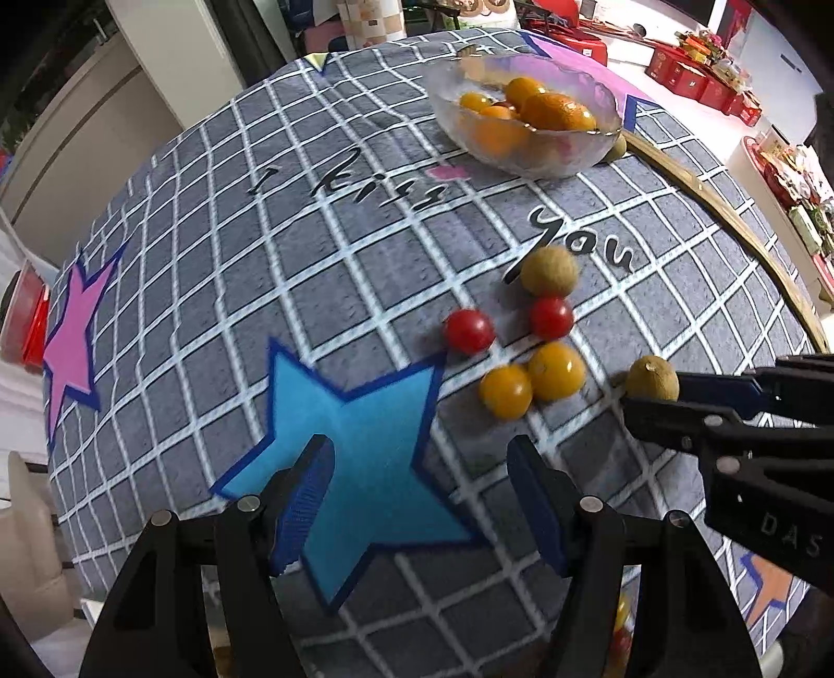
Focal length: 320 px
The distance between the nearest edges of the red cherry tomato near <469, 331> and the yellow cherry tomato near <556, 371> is 1.8 centimeters.
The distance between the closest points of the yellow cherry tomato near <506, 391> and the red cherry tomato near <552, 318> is 1.9 centimeters.
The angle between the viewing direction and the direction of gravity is 19 deg.
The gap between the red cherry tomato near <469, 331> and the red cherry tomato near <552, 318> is 1.7 centimeters.
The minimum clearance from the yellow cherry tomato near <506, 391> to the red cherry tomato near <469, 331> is 1.0 centimeters.
